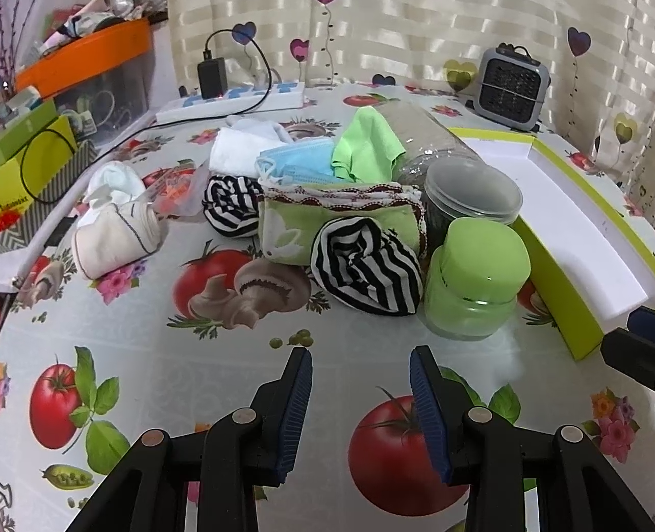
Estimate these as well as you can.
Along the optical axis, what's the offset from point [315, 292] to point [426, 51]? 26.9 cm
Checking: how far is point [167, 175] from my camera right now? 26.5 cm
When you look at this photo, can you tell me which of the two, point [351, 100] or point [332, 324], is positioned farther away from the camera that took it? point [351, 100]
point [246, 181] or point [411, 59] nearer to camera point [246, 181]
How much distance lies between point [426, 51] and point [246, 181], point to point? 48.1 cm
